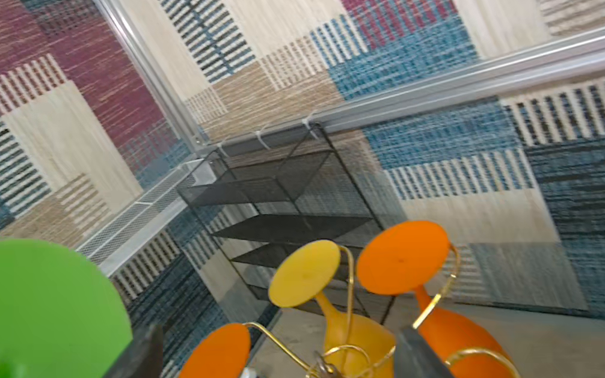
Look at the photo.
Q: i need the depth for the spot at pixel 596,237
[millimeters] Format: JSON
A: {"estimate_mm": 560}
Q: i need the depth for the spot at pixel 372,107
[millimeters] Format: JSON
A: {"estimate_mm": 549}
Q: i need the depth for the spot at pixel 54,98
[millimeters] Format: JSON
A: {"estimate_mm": 740}
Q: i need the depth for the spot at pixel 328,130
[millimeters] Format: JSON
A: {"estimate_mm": 622}
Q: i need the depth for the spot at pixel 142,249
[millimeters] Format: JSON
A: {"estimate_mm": 853}
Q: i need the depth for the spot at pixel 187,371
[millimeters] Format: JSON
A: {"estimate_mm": 371}
